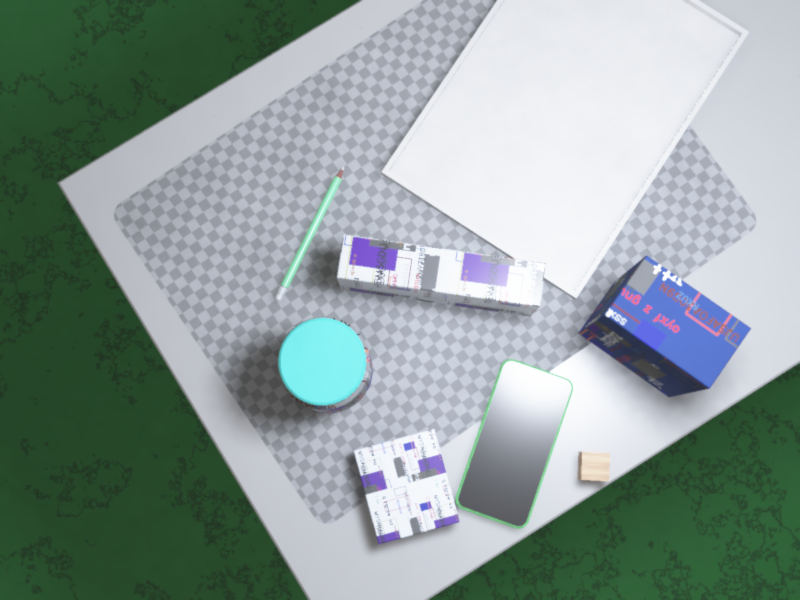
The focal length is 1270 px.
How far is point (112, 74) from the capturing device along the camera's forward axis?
2.01 metres

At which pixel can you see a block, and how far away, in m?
(593,466), 1.126 m

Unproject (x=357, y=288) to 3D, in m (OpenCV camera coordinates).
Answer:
(-0.038, -0.010, 1.146)

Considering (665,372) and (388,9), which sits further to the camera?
(388,9)

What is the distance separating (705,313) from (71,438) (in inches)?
47.63

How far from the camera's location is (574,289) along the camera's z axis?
1167mm

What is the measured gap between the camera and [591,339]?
1.15m

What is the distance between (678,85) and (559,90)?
0.11 metres

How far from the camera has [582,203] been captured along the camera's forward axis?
117.7 centimetres

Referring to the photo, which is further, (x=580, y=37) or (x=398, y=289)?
(x=580, y=37)

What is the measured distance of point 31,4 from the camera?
2.02m

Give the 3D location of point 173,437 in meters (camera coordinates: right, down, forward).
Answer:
(-0.346, 0.210, 1.942)

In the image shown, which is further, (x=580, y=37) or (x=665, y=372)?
(x=580, y=37)

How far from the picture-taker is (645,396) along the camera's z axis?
1159 mm

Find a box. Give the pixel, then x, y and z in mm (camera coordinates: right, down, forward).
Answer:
[664,330], at (209, 24, 1007)

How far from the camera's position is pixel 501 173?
46.48 inches

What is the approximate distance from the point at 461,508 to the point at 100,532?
94.9cm

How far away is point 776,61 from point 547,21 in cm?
21.8

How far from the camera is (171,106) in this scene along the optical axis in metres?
2.00
